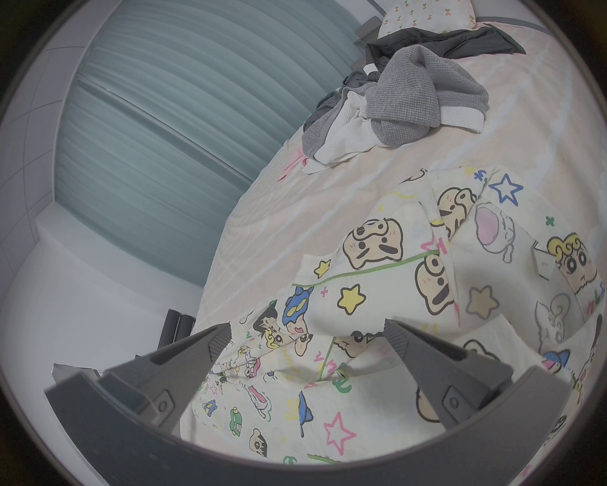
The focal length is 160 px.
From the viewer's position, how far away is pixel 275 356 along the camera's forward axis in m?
0.18

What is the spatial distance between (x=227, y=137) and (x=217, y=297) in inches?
48.27

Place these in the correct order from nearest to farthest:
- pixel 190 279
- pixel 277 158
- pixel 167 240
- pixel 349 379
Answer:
pixel 349 379
pixel 277 158
pixel 167 240
pixel 190 279

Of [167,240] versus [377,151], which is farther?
[167,240]

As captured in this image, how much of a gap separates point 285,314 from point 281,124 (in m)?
1.41

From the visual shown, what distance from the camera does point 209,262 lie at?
1.83m

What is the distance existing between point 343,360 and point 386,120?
26.9 cm

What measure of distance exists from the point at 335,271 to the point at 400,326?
0.07 meters

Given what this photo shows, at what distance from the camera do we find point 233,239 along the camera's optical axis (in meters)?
0.69

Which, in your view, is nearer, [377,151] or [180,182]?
[377,151]

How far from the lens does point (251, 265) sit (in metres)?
0.38

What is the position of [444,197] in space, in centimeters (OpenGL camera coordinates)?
(11.4, 3.7, -10.3)

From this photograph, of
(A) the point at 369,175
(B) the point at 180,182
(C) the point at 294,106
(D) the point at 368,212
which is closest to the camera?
(D) the point at 368,212

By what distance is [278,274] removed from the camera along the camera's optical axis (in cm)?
27.4

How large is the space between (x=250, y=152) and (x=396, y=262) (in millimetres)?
1436

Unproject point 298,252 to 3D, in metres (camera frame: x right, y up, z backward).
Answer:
(-0.007, -0.014, -0.259)

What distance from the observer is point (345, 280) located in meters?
0.12

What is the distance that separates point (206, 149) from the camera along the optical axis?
1.11 meters

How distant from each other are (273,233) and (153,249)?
2.07 metres

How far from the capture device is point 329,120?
0.850 ft

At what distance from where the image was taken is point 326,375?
0.371 ft

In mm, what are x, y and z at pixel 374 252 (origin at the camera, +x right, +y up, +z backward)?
(53, -7, -116)

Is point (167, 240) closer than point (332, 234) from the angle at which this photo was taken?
No
